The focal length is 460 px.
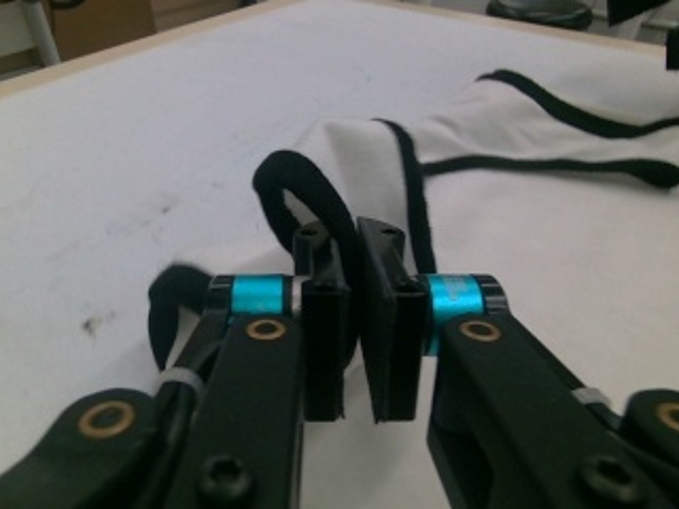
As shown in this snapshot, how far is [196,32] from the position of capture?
45.5cm

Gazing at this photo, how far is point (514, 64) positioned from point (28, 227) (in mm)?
398

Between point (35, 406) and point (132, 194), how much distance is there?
124mm

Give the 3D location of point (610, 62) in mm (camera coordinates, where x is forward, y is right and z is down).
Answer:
(433, 243, -173)

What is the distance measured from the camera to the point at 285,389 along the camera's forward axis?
60 millimetres

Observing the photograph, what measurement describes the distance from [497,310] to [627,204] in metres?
0.21

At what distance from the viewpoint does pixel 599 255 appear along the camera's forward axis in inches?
8.56

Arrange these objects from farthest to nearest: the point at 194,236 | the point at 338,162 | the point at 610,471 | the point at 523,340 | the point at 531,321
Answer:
the point at 194,236 > the point at 531,321 > the point at 338,162 > the point at 523,340 > the point at 610,471

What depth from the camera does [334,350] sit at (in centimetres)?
8.6

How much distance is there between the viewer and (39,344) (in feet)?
0.53

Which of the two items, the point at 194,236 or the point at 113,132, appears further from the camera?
the point at 113,132

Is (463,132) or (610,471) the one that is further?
(463,132)

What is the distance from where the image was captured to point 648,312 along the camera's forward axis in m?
0.19

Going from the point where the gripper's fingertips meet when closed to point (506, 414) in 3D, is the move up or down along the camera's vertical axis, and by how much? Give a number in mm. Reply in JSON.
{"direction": "down", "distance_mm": 18}

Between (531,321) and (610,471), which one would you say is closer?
(610,471)

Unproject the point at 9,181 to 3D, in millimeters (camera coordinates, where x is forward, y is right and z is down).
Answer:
(240, -183, -41)

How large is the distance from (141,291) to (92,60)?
30.6 cm

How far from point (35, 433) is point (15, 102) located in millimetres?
281

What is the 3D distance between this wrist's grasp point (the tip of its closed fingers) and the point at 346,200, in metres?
0.04

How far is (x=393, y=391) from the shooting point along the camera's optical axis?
8.9 centimetres

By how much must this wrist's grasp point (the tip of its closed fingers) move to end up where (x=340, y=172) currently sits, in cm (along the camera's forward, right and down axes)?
(3.6, -0.1, -2.8)

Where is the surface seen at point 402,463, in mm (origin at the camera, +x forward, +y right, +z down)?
(138, 18, 62)

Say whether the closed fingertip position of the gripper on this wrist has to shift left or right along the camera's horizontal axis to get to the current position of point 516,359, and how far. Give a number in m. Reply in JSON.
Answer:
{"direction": "right", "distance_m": 0.024}

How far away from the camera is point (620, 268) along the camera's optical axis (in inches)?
8.33

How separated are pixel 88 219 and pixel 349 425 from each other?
0.16m

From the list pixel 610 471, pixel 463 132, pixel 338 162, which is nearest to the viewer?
pixel 610 471

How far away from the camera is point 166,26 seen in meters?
2.25
